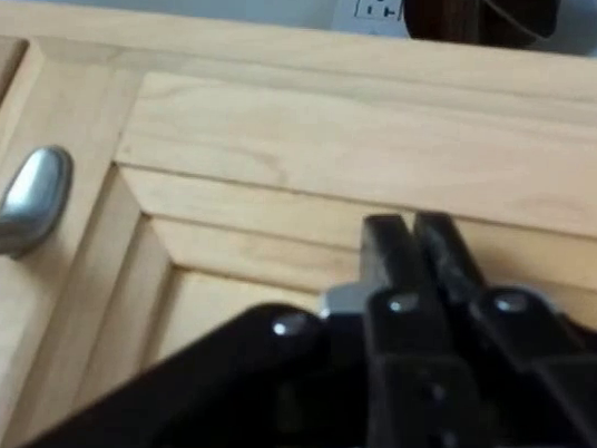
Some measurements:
1. What distance separates the surface at column 235, row 348 from the camera? A rough figure will do.
The camera sees the surface at column 235, row 348 at a depth of 0.11 m.
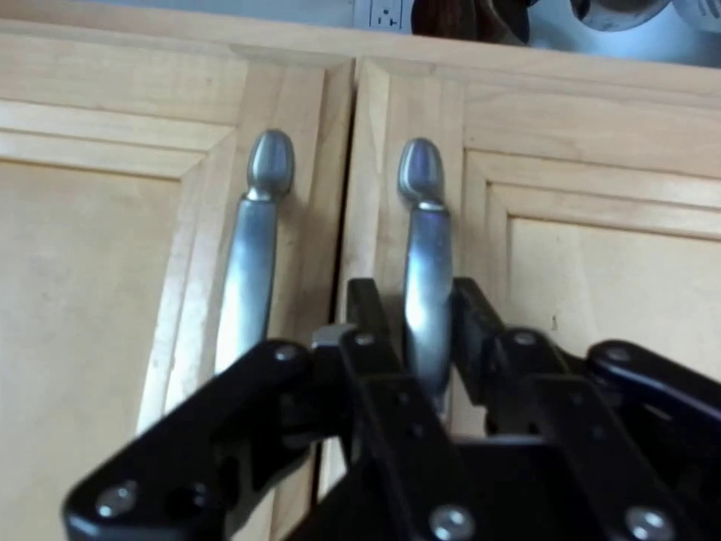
2. What distance separates the surface at column 408, row 392 from the camera? A rough figure will do.
The camera sees the surface at column 408, row 392 at a depth of 0.10 m.
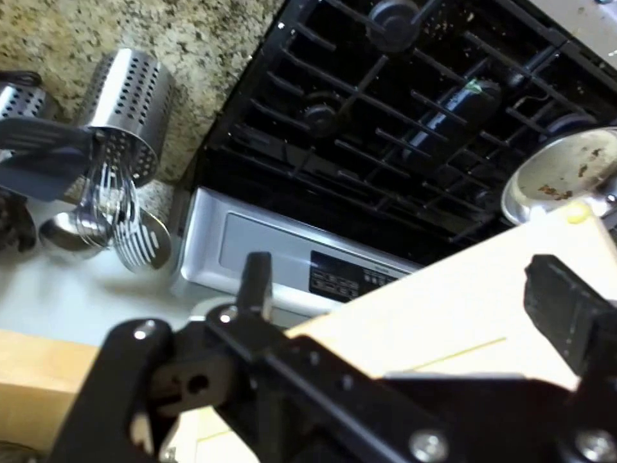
3. What distance separates the surface at column 321, row 375 from the camera? A rough figure will do.
The camera sees the surface at column 321, row 375 at a depth of 0.09 m.
